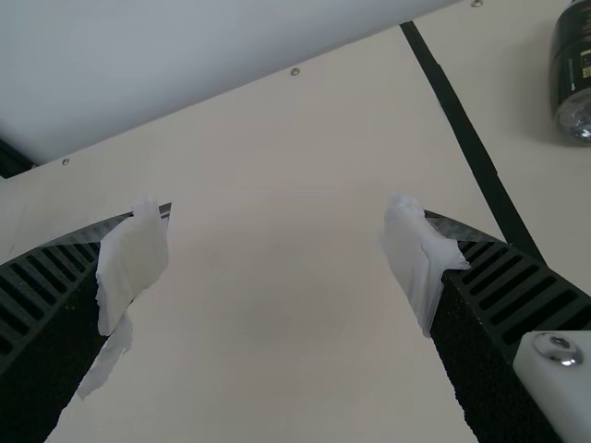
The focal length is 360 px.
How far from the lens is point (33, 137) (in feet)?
2.202

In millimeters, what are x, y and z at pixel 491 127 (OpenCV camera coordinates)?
(195, -93, 360)

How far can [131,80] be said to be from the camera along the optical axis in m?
0.592

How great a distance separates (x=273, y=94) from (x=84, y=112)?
0.361m

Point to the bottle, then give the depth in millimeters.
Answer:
(574, 79), 279 millimeters

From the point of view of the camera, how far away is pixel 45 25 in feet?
1.707

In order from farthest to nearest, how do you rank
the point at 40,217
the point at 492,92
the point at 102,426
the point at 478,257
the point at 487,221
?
the point at 40,217
the point at 492,92
the point at 102,426
the point at 487,221
the point at 478,257

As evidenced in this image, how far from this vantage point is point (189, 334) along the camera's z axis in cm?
36.1

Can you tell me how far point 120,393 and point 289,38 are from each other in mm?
518

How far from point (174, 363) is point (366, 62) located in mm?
429

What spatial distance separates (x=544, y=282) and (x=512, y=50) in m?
0.428

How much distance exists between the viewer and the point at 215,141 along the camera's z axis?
508 millimetres

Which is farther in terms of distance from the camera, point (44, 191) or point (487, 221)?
point (44, 191)

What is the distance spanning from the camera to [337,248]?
1.154 ft

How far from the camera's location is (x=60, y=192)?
1.934 feet

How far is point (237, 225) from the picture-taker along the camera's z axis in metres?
0.412

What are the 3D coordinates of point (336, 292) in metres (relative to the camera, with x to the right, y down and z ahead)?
(0.036, 0.064, 0.329)

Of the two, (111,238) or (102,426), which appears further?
(102,426)
